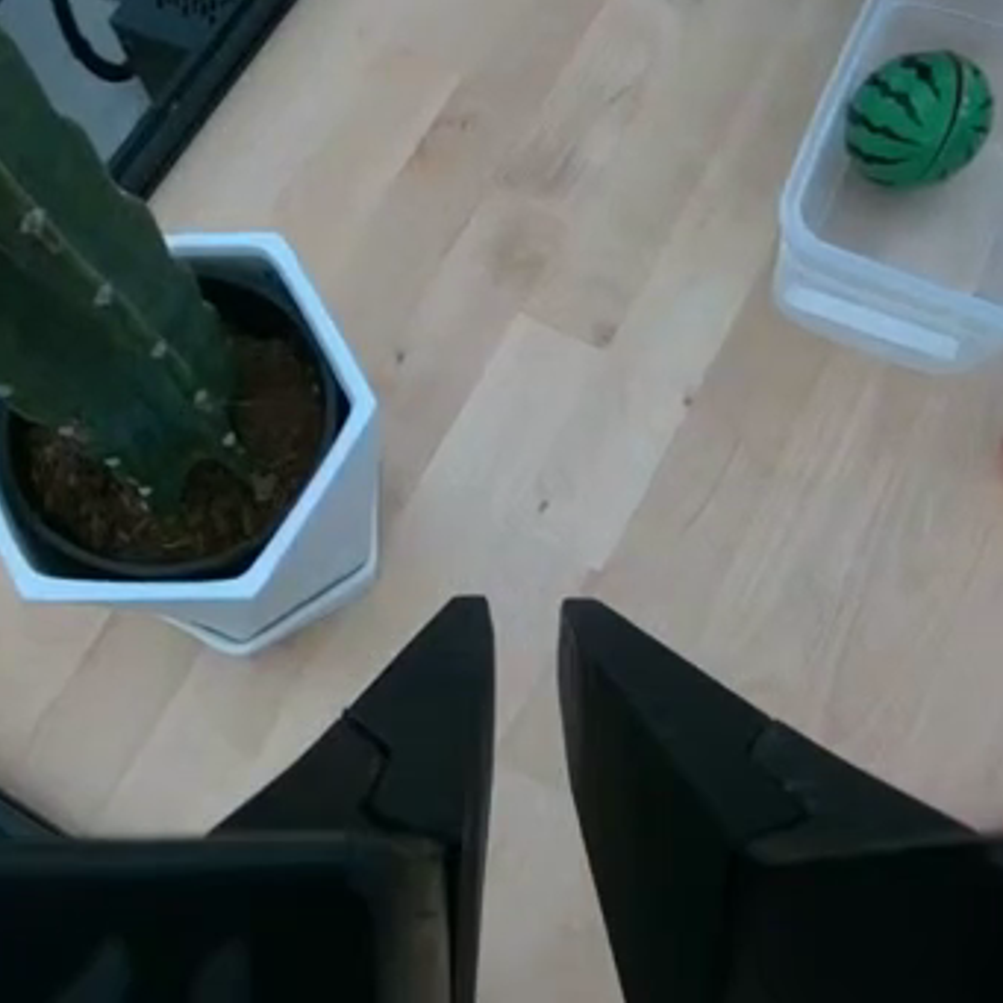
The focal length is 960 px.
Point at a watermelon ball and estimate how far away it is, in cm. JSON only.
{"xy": [919, 119], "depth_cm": 43.5}
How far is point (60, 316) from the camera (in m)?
0.214
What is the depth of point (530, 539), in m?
0.428
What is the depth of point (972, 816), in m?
0.378
